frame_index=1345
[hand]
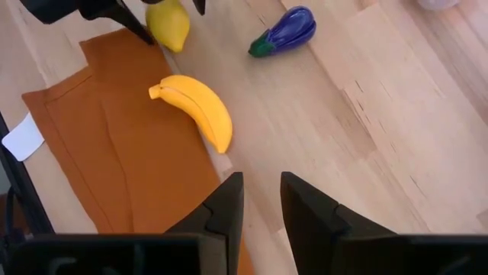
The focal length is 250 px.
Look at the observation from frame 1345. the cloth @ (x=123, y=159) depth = 10 inches
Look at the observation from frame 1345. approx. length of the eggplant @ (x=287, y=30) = 3 inches
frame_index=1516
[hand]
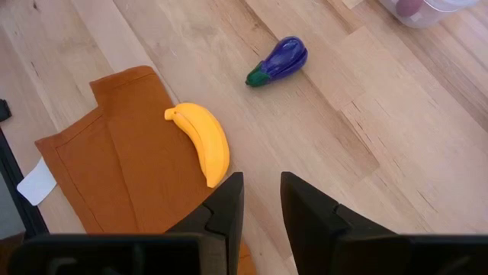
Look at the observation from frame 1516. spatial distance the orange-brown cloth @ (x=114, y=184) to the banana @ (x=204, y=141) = 5 inches
